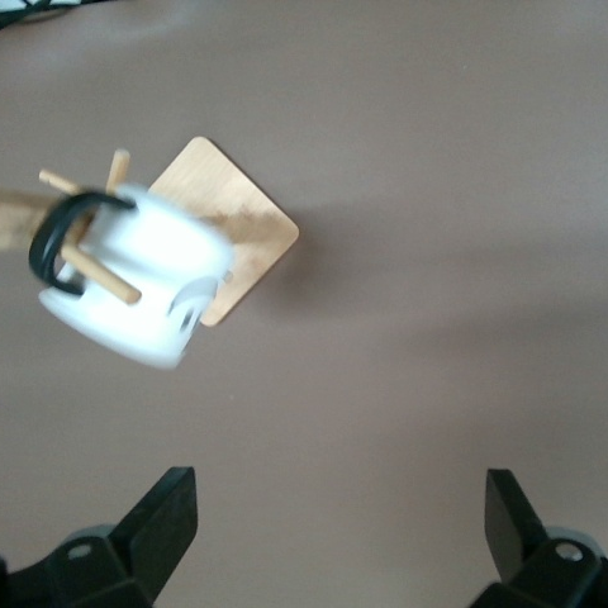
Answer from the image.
- Need depth of the white cup from the camera.
- 28.0 centimetres
- how far ahead along the gripper direction is the black handle
- 10.2 centimetres
- sideways + vertical offset from gripper axis to the black handle
- Left 16.2 centimetres, then up 9.0 centimetres
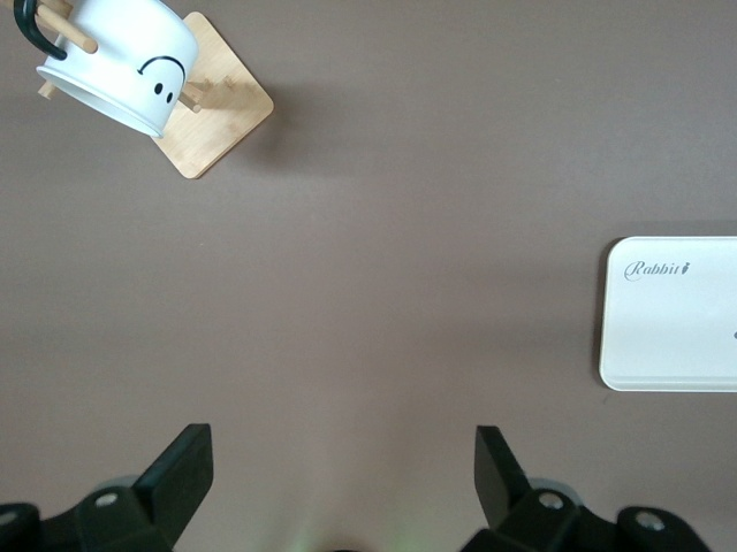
- Need depth of the black handle from the camera.
- 29.5 centimetres
- how far ahead along the gripper direction is the white cup
- 17.1 centimetres
- sideways + vertical offset from gripper axis to the white cup
- Left 16.3 centimetres, then up 19.3 centimetres
